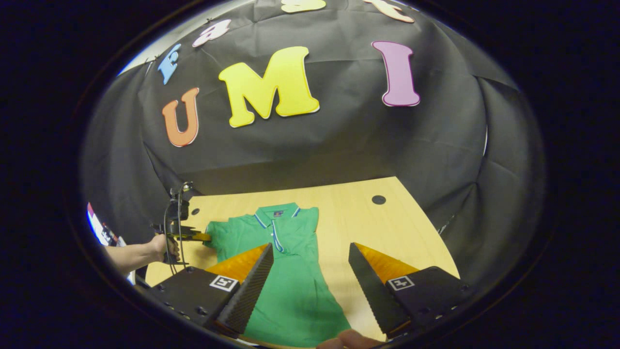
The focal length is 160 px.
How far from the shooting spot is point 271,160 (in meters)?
0.589

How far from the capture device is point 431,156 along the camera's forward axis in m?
0.501

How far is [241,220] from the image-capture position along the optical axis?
1.777 ft

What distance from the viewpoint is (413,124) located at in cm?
45.1

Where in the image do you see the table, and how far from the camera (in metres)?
(411, 232), 0.382 metres

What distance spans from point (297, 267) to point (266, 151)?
1.516ft

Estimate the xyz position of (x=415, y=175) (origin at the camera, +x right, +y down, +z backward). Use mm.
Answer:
(471, -17, -580)

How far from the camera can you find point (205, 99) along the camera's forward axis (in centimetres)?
44.0

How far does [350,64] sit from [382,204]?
1.882 ft

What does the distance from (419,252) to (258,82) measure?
0.793 metres

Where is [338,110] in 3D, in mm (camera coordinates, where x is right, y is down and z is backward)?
(91, -253, -456)

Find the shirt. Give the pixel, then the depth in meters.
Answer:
[291, 286], 0.299 meters

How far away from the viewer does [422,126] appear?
44.5 cm

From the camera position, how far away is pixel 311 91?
0.428m

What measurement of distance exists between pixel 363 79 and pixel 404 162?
41.8 cm

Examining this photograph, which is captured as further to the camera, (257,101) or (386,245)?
(257,101)

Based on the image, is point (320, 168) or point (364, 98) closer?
point (364, 98)

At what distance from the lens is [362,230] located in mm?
441
